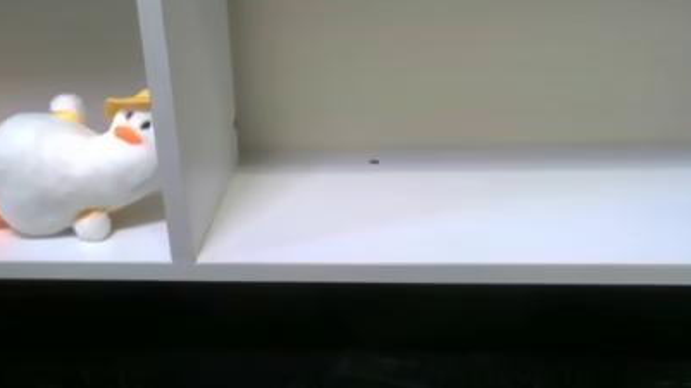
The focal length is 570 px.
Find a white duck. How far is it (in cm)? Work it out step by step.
Pixel: (68, 173)
Edges: (31, 114), (36, 234)
Apparent size = sqrt((36 - 31)**2 + (234 - 114)**2) = 120 px
Real size ~ 7.4 cm
Depth = focal length * real size / apparent size = 570 * 7.4 / 120 = 35.1 cm
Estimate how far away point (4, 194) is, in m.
0.34
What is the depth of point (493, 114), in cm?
43.3
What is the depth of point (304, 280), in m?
0.32
